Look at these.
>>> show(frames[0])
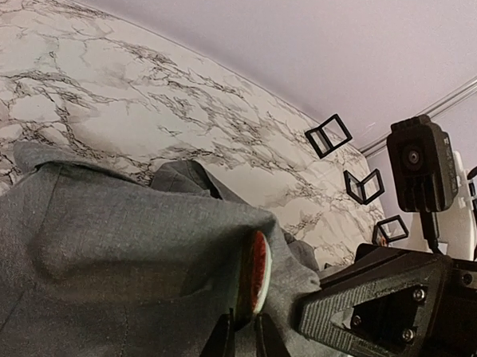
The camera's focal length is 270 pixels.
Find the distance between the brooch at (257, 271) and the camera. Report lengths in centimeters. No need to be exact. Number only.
10
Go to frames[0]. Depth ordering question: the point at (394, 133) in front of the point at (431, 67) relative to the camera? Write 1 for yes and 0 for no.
1
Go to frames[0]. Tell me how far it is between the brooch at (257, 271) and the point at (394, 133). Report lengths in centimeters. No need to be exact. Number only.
11
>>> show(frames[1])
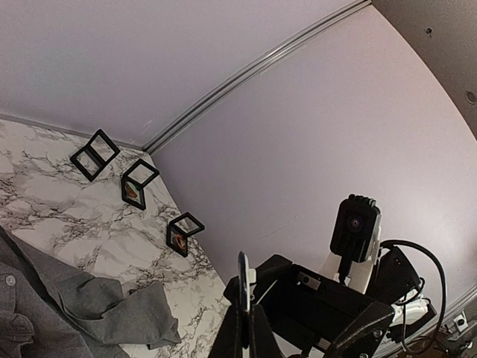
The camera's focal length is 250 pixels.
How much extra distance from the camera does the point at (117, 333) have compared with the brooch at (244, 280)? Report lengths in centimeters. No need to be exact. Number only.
19
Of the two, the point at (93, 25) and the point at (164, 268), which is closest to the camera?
point at (93, 25)
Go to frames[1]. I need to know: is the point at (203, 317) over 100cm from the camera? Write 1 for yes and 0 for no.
0
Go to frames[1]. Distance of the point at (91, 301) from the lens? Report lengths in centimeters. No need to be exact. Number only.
29
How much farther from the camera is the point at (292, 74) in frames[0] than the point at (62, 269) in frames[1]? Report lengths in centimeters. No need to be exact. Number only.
30
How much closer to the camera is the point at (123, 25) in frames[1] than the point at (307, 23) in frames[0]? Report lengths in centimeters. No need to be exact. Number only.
9
